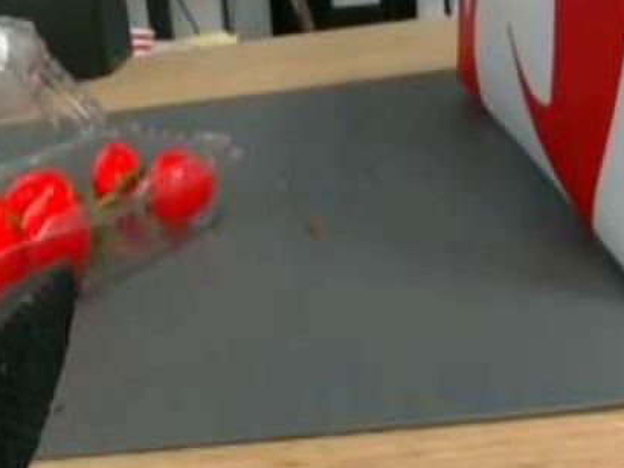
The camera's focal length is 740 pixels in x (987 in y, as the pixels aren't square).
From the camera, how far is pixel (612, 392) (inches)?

8.5 in.

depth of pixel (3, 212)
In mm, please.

328 mm.

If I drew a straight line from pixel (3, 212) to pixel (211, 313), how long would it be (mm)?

109 mm.

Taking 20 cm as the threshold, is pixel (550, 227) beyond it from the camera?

Yes.

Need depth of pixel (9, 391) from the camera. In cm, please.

9.8 cm.

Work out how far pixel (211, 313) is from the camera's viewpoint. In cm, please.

28.7 cm.

